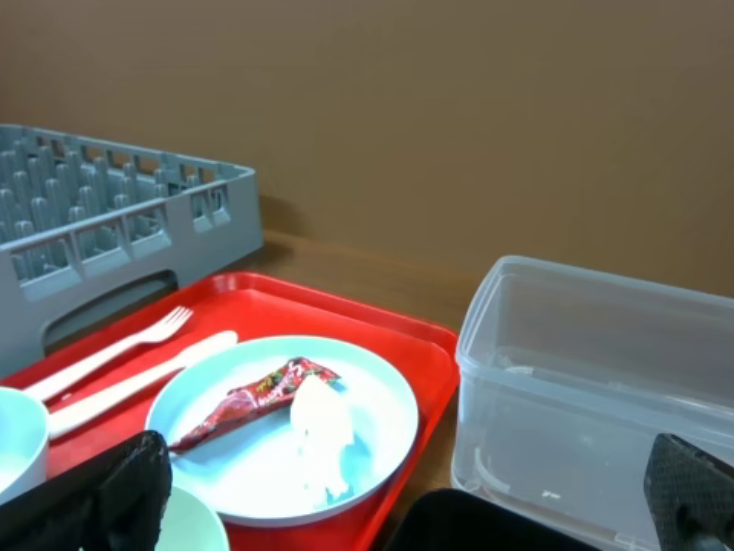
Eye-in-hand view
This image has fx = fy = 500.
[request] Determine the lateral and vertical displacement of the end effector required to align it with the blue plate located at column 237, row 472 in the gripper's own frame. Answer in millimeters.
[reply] To line the gripper up with the blue plate located at column 237, row 472 in its own frame, it should move 110 millimeters to the left and 176 millimeters down.
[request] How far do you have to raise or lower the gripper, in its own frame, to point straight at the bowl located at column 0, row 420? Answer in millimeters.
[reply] For the arm to point straight at the bowl located at column 0, row 420, its up/down shift in gripper coordinates is 136 millimeters down.
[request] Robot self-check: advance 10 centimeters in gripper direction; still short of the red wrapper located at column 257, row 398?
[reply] yes
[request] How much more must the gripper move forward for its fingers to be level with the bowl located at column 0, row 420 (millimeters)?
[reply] The bowl located at column 0, row 420 is 164 millimeters ahead.
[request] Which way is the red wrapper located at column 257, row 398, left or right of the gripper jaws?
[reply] I'd say left.
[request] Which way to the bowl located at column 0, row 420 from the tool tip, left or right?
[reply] Going by the photo, left.
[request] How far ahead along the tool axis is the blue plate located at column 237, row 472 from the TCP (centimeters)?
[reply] Roughly 16.3 centimeters.
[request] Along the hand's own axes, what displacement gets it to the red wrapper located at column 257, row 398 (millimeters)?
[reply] The gripper should go 113 millimeters to the left, 166 millimeters down and 223 millimeters forward.
